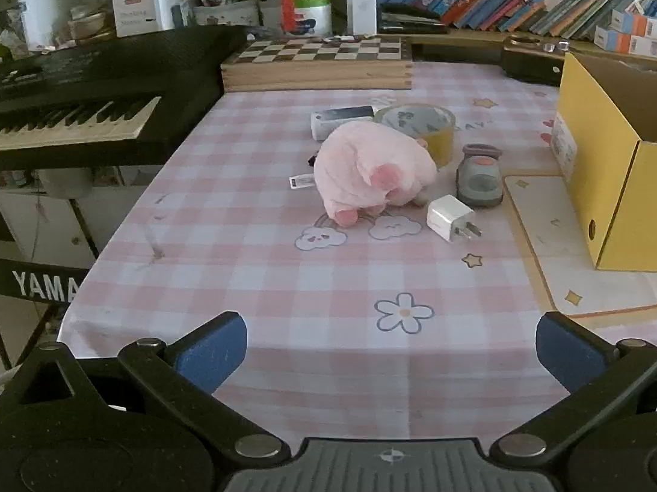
[request] Is the left half of the image free of the part of the black keyboard located at (46, 110)?
(A) yes
(B) no
[reply] B
[request] Suppose the planner flips the frame vertically. Which side, right or left, holds the black keyboard located at (46, 110)?
(A) left
(B) right
[reply] A
[request] Should the operator aim the camera further right or left to push the grey toy car out of the frame sooner?
(A) left
(B) right
[reply] A
[request] Would it be false to say the grey toy car is to the right of the pink plush toy from the camera's view?
(A) no
(B) yes
[reply] A
